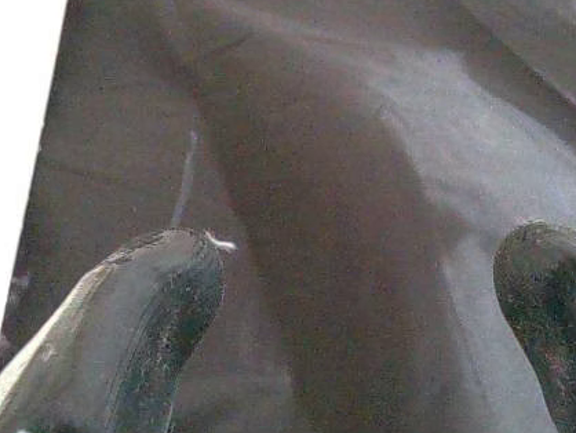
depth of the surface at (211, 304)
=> roughly 9.4cm
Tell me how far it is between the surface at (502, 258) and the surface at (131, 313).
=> roughly 6.5cm
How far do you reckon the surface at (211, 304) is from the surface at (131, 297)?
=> roughly 2.4cm
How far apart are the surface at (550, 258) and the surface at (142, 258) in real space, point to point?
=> roughly 6.0cm
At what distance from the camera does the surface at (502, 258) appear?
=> roughly 9.8cm
